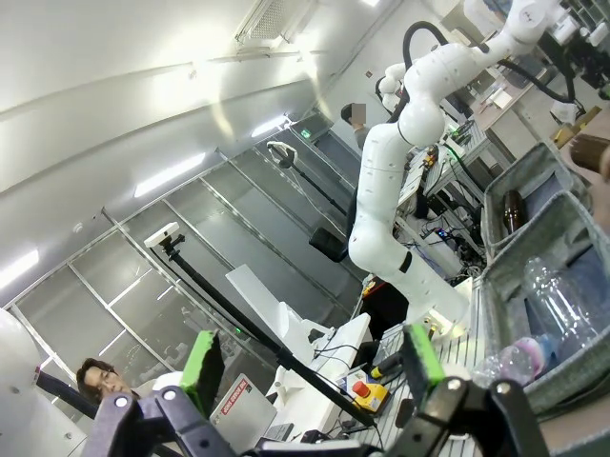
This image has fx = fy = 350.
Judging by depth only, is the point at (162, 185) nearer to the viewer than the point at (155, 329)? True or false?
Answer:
False
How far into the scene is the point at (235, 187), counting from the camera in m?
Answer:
4.09 metres
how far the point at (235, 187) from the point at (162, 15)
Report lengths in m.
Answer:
2.51 metres
